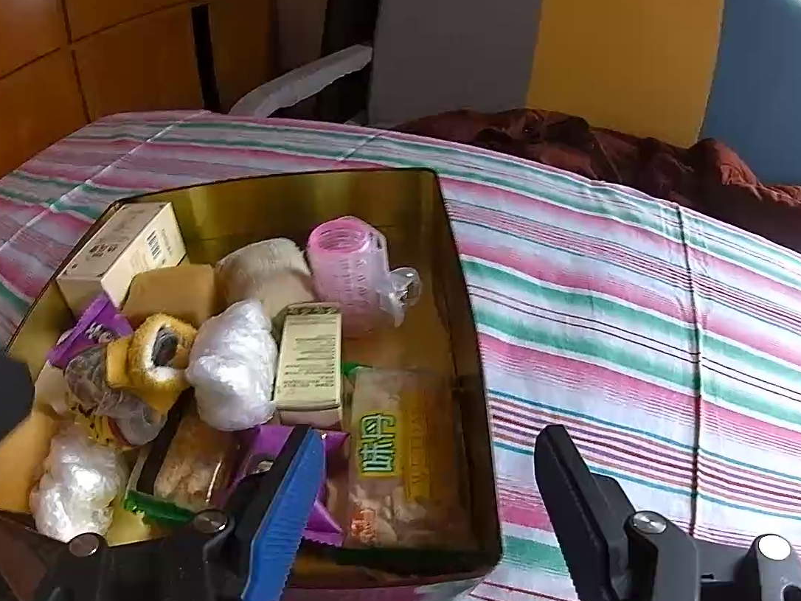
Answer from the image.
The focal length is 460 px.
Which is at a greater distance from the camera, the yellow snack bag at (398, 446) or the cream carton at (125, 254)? The more distant is the cream carton.
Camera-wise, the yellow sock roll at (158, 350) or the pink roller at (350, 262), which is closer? The closer one is the yellow sock roll.
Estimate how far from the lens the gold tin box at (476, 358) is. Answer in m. Its depth is about 0.202 m.
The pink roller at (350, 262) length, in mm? Maybe 73 mm.
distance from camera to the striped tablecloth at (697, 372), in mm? It's 264 mm away.
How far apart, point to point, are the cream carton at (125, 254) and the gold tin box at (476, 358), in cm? Somewhere around 24.2 cm.
